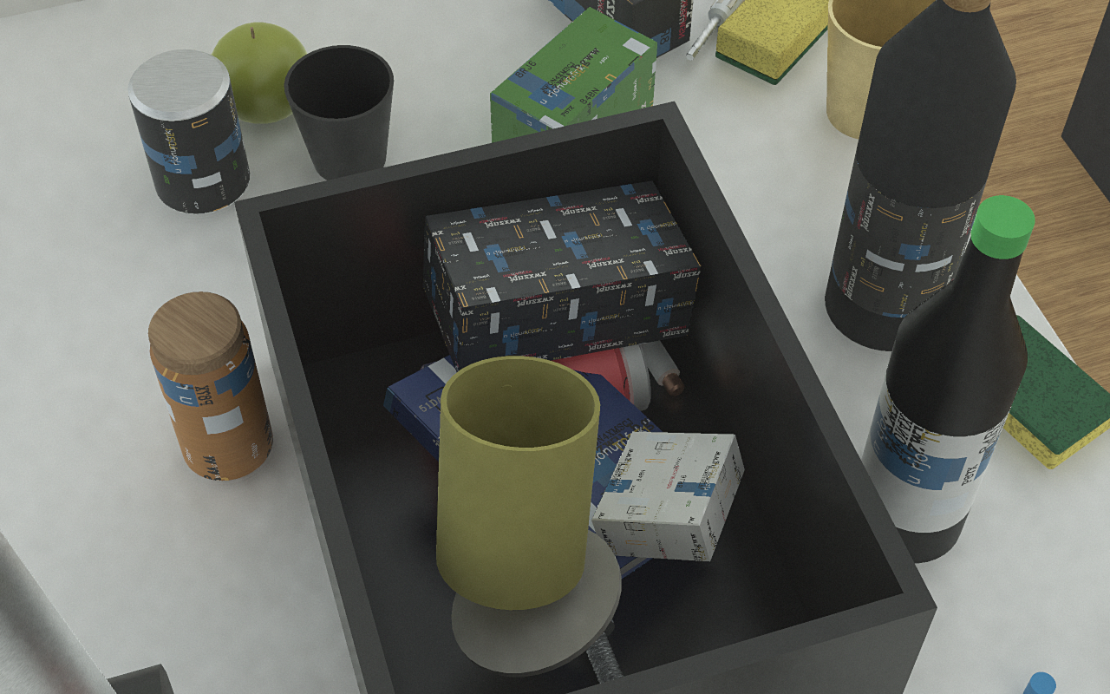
How much farther from the viewer is the plug near (662, 367) than the mug near (514, 493)?
28.6 cm behind.
Depth estimate for point (1074, 353), please.
Maybe 231.3 cm.
depth of the box near (559, 275)
Roughly 103.0 cm from the viewpoint.
what depth is the can near (190, 130) at
Somewhere near 117.5 cm.
please estimate depth for point (1018, 540)
Its depth is about 107.7 cm.
Need the farther of point (413, 37) and point (828, 301) from the camera.
The farther one is point (413, 37).
